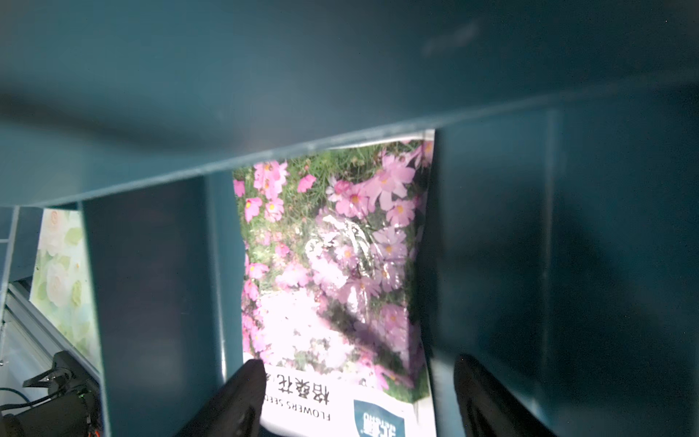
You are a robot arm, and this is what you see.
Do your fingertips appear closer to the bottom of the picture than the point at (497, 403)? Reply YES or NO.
NO
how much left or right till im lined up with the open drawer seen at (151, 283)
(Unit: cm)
10.0 cm left
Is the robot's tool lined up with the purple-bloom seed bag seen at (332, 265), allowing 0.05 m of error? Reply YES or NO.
YES
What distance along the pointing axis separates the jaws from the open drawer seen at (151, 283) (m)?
about 0.033 m
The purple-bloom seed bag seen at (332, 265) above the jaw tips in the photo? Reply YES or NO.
YES
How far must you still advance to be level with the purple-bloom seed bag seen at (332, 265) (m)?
about 0.030 m
